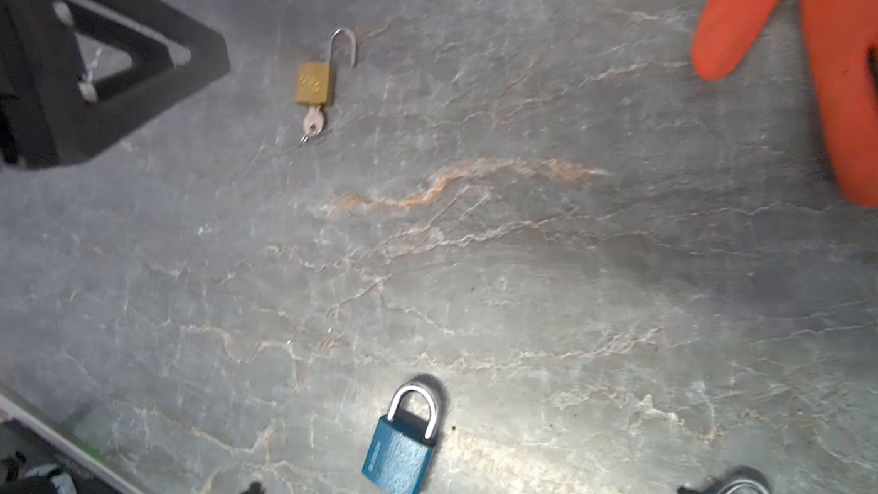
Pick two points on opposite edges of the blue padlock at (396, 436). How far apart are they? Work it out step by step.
Physical span ≈ 3.6 cm
Opposite edges: (376, 429), (433, 449)
Apparent span = √((433 - 376)² + (449 - 429)²) = 60 px
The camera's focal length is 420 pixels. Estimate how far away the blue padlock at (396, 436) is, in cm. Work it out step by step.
Depth = focal length · physical span / apparent span = 420 · 3.6 / 60 = 25.2 cm
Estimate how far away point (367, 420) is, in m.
0.269
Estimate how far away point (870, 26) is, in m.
0.178
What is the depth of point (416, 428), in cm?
25.7
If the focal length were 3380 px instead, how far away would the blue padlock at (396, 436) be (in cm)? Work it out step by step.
Depth = focal length · physical span / apparent span = 3380 · 3.6 / 60 = 202.8 cm
